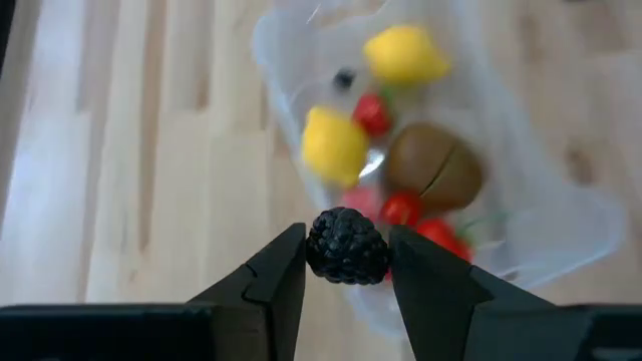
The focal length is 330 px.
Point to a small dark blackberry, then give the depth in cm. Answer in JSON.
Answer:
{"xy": [347, 246], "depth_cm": 9.7}

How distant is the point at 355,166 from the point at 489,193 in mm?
106

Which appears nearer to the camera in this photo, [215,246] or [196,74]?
[215,246]

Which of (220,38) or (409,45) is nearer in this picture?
(409,45)

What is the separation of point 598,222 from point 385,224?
0.524 feet

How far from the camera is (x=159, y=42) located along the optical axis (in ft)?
0.906

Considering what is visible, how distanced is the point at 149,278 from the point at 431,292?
8.63 inches

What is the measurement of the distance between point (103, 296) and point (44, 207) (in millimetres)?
85

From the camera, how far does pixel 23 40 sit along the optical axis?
279 mm

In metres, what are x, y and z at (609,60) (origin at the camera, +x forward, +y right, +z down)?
(0.264, 0.235, -0.101)

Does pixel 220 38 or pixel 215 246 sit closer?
pixel 215 246

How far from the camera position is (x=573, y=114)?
0.833 feet

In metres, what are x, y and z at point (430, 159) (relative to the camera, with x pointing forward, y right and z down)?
(0.205, 0.068, -0.015)

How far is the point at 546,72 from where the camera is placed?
0.863 feet

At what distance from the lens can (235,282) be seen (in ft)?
0.213

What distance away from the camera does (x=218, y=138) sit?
0.254m

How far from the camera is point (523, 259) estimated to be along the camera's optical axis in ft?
0.750

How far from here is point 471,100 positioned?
258 millimetres
